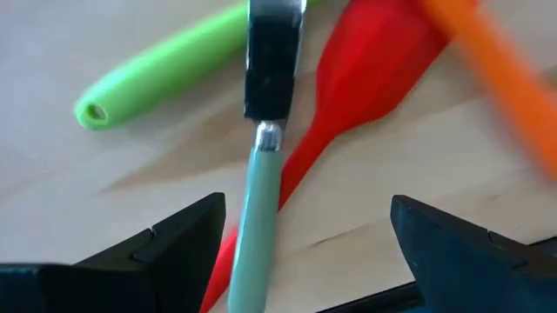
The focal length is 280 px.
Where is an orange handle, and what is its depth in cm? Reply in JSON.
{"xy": [496, 64], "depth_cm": 10.4}
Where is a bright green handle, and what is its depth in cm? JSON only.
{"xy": [161, 83], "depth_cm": 10.5}
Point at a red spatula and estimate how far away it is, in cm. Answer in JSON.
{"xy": [365, 79], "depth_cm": 10.8}
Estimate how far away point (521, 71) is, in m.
0.11
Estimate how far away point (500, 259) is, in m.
0.06
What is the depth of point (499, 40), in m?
0.10
